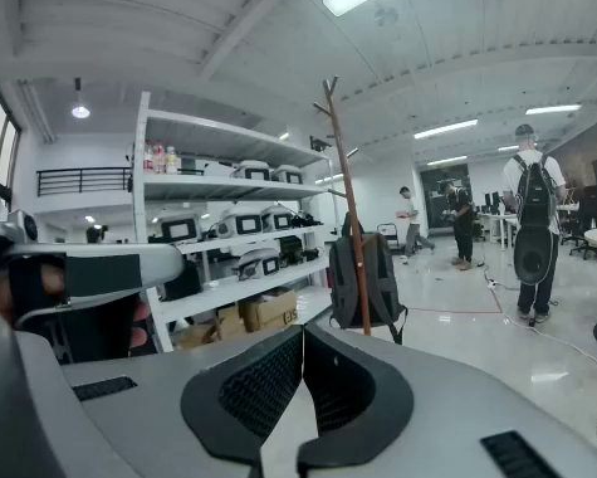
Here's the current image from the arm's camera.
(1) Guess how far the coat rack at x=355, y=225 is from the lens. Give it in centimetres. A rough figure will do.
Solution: 74 centimetres
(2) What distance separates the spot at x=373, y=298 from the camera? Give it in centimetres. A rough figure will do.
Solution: 75 centimetres
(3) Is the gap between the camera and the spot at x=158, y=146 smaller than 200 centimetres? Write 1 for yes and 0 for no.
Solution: 1
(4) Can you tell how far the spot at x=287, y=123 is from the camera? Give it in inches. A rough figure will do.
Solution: 96 inches
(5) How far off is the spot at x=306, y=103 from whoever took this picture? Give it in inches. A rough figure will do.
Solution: 96 inches
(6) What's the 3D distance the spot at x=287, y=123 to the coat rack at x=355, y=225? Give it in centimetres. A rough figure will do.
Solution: 234 centimetres
